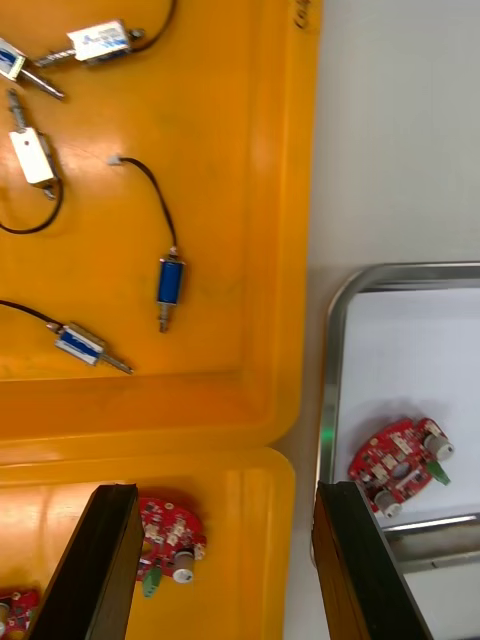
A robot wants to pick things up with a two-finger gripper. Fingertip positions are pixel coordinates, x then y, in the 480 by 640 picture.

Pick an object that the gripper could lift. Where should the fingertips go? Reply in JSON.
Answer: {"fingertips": [[141, 284], [194, 292]]}

